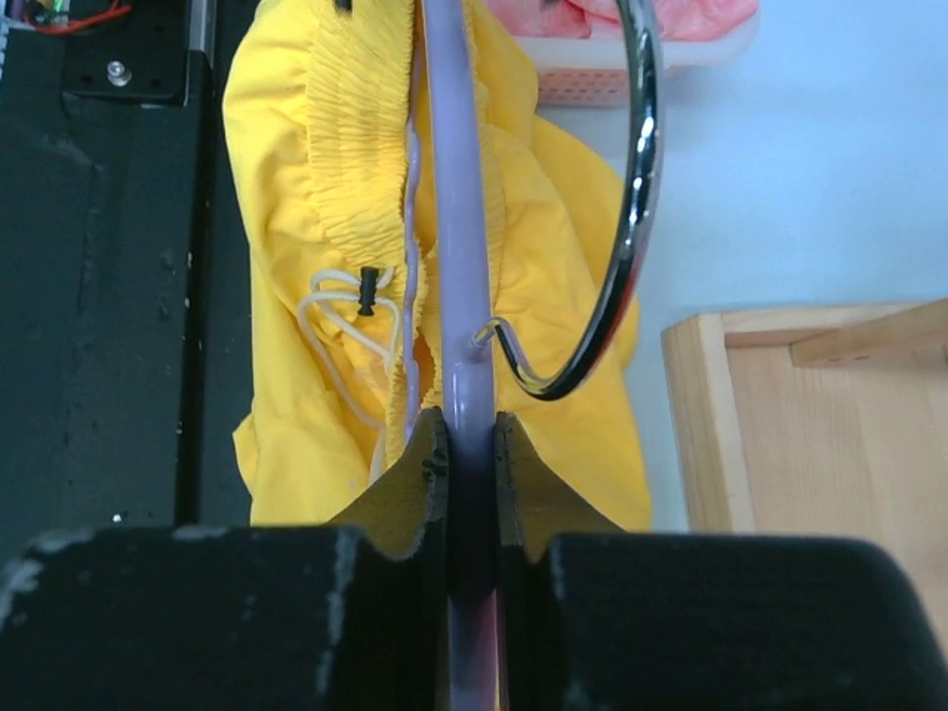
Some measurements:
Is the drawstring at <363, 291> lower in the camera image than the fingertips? No
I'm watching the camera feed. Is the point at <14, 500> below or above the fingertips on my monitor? Below
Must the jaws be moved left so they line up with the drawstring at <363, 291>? Yes
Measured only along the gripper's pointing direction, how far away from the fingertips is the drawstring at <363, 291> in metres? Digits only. 0.124
